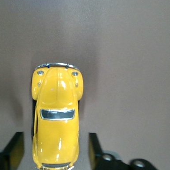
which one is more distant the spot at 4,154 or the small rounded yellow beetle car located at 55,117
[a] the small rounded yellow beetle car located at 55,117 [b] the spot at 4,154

[a] the small rounded yellow beetle car located at 55,117

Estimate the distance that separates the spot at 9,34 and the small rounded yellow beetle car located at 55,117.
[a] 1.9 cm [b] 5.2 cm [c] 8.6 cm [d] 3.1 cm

[c] 8.6 cm

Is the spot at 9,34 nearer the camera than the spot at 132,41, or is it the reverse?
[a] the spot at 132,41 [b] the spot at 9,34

[b] the spot at 9,34

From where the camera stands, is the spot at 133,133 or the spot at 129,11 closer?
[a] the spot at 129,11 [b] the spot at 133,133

[a] the spot at 129,11

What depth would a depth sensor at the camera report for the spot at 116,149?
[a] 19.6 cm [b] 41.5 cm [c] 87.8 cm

[a] 19.6 cm

